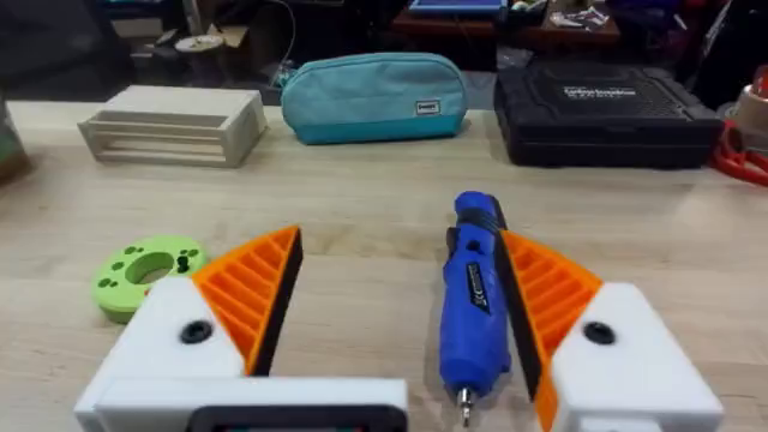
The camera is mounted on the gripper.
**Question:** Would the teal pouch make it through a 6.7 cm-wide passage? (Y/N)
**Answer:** N

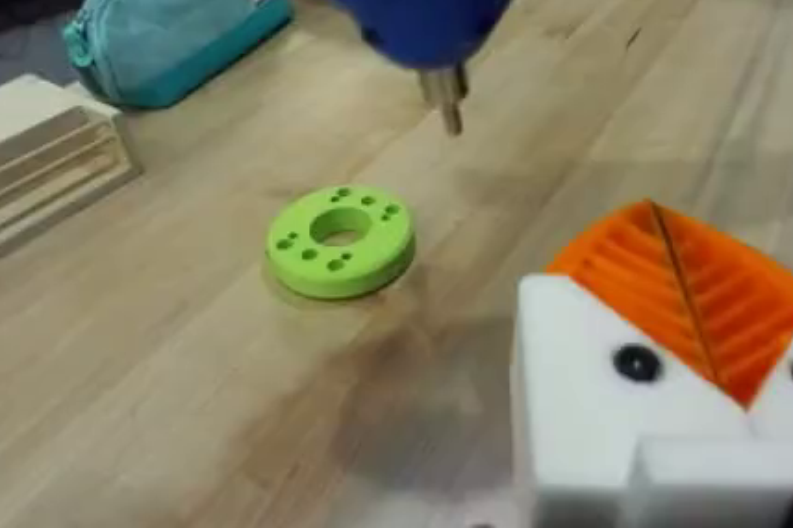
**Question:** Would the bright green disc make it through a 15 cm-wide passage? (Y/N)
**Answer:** Y

